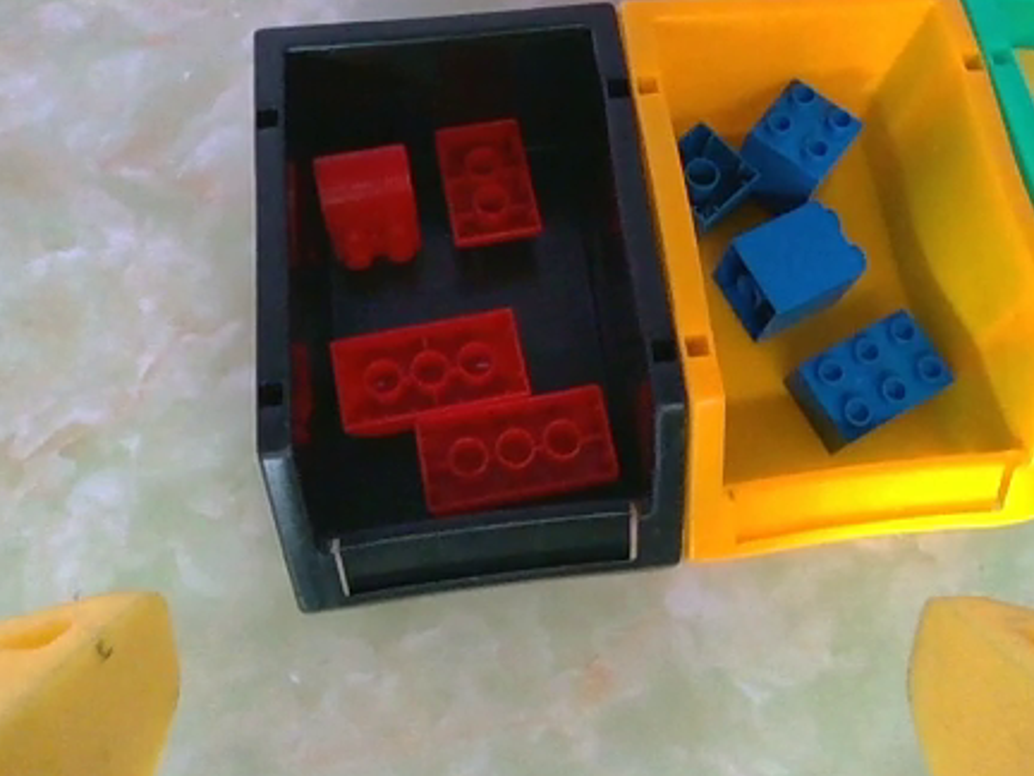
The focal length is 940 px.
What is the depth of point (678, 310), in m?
0.276
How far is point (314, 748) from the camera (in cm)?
30.0
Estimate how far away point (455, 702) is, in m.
0.307
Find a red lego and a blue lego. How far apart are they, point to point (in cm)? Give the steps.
Red lego: pixel (513, 451), depth ≈ 31.5 cm
Blue lego: pixel (884, 372), depth ≈ 33.1 cm
Offset in the image plane ≈ 13.3 cm
Depth offset = 33.1 - 31.5 = 1.6 cm
Straight-line distance = √(offset in the image plane² + depth offset²) = √(13.3² + 1.6²) = 13.4 cm
